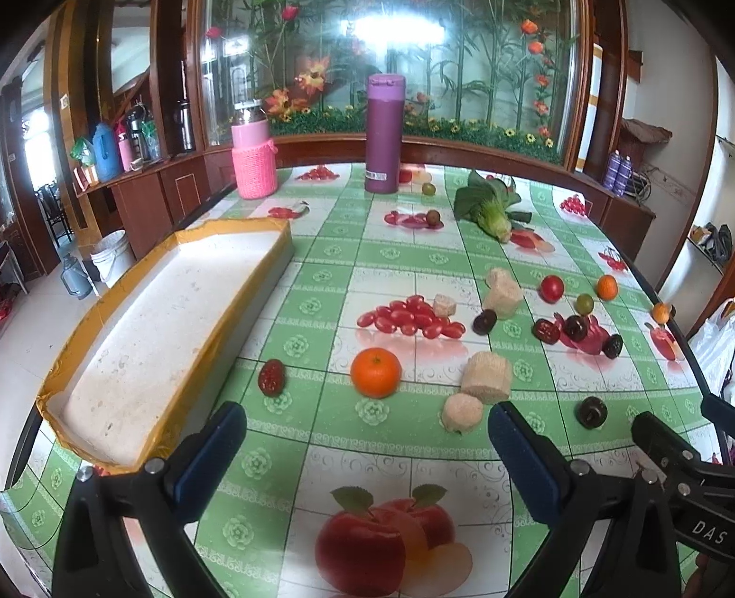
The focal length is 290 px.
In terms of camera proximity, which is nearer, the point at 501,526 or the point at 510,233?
the point at 501,526

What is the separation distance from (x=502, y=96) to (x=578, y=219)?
3.082 ft

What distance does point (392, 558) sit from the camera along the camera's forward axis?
113 mm

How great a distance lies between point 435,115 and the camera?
1088 millimetres

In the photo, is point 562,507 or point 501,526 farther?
point 501,526

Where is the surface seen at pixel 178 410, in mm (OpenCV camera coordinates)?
(-111, 63, 135)

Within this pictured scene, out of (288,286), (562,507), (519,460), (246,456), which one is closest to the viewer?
(562,507)

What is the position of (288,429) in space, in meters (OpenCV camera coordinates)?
(-0.054, 0.087, 0.177)

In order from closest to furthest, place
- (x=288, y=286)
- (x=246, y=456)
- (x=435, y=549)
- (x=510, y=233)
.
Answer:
(x=435, y=549)
(x=246, y=456)
(x=288, y=286)
(x=510, y=233)

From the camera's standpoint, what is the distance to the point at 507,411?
0.09 m

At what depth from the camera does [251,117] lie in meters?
0.40

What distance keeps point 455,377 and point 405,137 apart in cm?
118.7

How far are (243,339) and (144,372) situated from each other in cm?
10.5

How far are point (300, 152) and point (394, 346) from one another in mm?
1202

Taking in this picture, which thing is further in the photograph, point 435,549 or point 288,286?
point 288,286

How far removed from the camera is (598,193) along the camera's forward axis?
100.8cm

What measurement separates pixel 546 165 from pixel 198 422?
4.963 feet

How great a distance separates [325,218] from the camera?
41.5 centimetres

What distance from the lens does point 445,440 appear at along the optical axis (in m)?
0.17

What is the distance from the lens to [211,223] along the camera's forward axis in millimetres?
323

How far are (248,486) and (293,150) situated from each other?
4.285ft

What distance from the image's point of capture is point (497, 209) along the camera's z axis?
380mm

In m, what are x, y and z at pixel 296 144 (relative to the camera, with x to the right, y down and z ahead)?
(-0.309, -0.689, 1.136)
